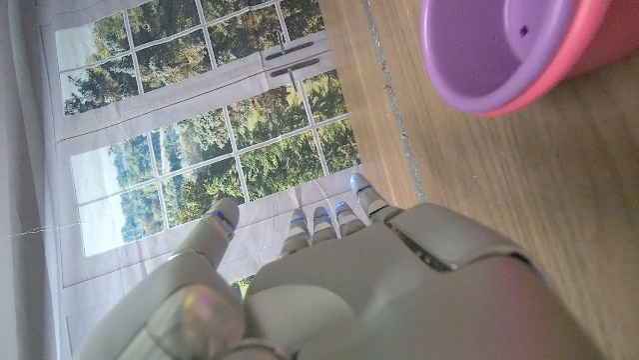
Q: I want the one farther from the camera, the purple bowl at (509, 50) or the point at (49, 57).
A: The point at (49, 57).
Q: Depth of the point at (99, 23) from the viewer? A rough figure will do.
A: 60cm.
Q: distance from camera to the point at (483, 18)? A rough figure will do.
A: 10cm.
Q: What's the range from the camera to the point at (174, 194)? A rough figure will do.
A: 53cm.
Q: What's the depth to the point at (500, 208)? A rough figure will do.
A: 15cm.
Q: Find the depth of the point at (276, 201). A rough figure will do.
A: 52cm.
Q: Give me the depth of the point at (150, 217). A rough figure will do.
A: 52cm.
Q: Please estimate how far the purple bowl at (509, 50) lies from the point at (150, 217). A rough figure will do.
A: 65cm.
